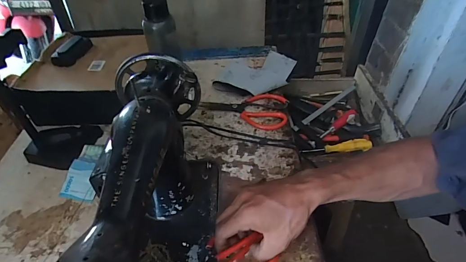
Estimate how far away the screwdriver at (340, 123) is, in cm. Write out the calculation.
Edge pixels: (319, 137), (355, 111)
Actual size across the view ≈ 11.2 cm
Size in the image = √((355 - 319)² + (137 - 111)²) = 44 px
Focal length ≈ 290 px
Distance from the camera = focal length × actual size / size in the image = 290 × 11.2 / 44 = 73.8 cm
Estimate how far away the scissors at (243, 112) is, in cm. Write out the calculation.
Edge pixels: (199, 104), (287, 103)
Actual size across the view ≈ 20.3 cm
Size in the image = √((287 - 199)² + (104 - 103)²) = 88 px
Distance from the camera = focal length × actual size / size in the image = 290 × 20.3 / 88 = 66.9 cm
